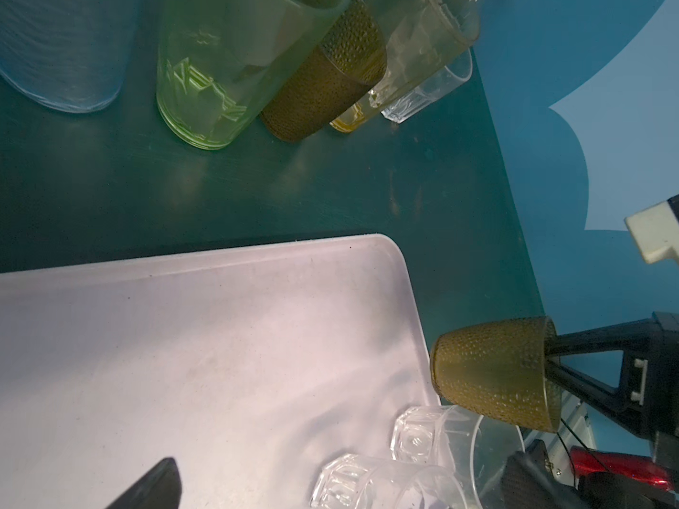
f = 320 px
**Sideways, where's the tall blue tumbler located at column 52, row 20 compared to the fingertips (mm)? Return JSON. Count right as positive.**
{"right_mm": -123}

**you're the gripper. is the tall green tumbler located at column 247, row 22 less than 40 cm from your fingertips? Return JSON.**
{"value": true}

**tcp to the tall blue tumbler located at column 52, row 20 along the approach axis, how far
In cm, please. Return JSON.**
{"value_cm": 11.5}

